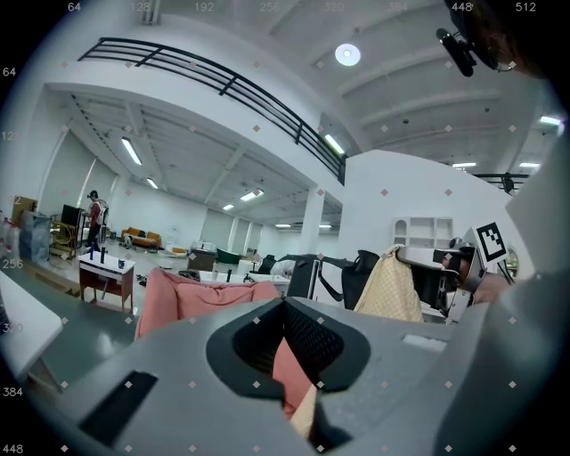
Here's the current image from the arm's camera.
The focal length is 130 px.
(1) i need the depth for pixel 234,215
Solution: approximately 6.11m
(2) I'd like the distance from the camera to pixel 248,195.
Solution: approximately 3.49m
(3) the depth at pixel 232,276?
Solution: approximately 1.90m
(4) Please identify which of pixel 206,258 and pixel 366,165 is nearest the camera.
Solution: pixel 366,165
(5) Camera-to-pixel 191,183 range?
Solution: approximately 4.04m
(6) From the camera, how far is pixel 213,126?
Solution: approximately 1.34m
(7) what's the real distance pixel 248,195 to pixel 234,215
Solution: approximately 2.97m
